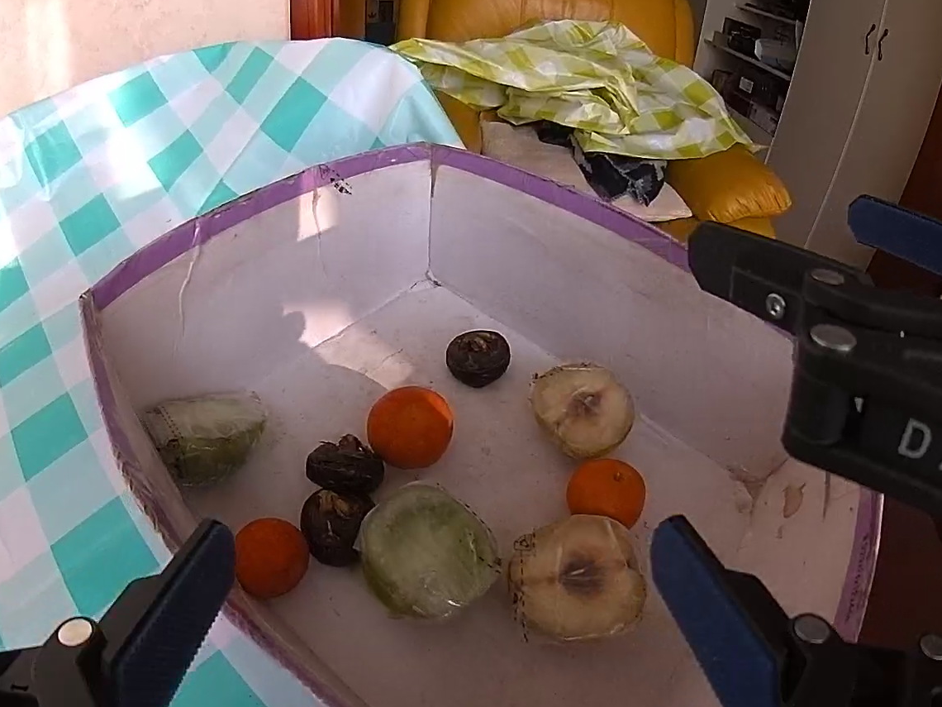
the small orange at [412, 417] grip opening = 4 cm.
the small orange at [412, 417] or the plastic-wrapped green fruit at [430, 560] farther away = The small orange.
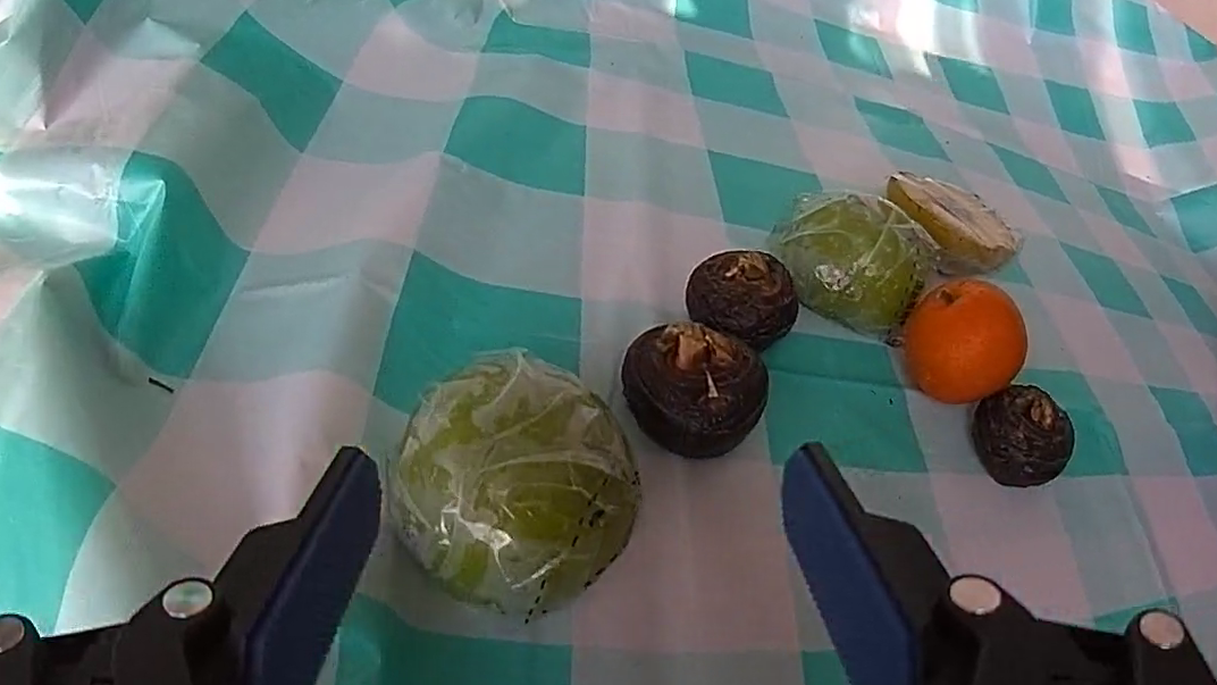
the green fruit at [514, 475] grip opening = 5 cm.
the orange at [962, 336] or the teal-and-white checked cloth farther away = The teal-and-white checked cloth.
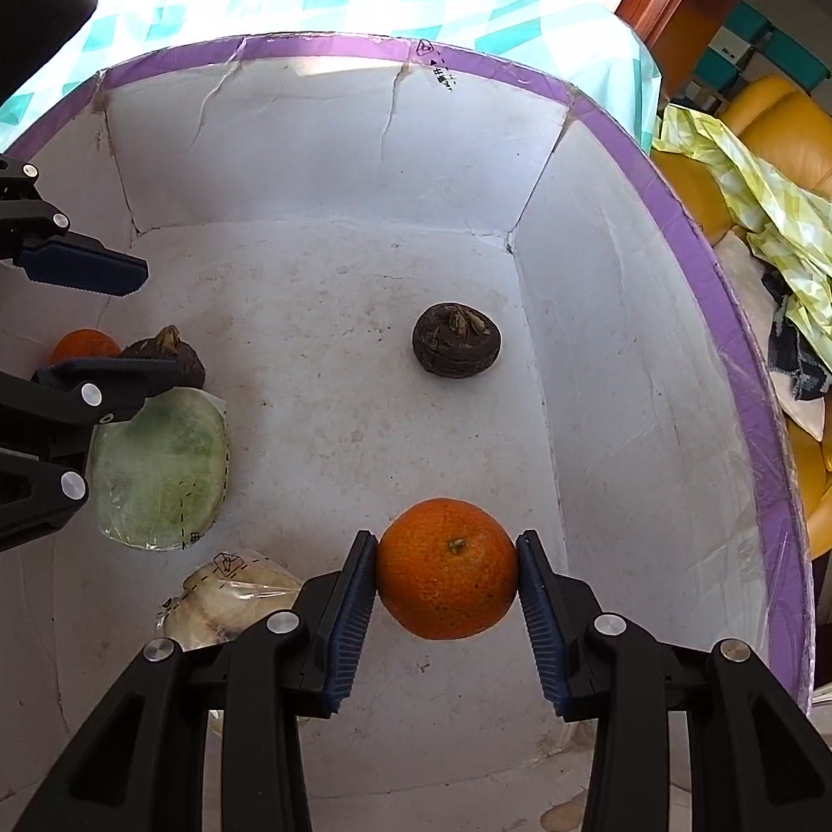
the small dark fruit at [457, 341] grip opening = 4 cm.
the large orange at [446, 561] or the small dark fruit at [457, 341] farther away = The small dark fruit.
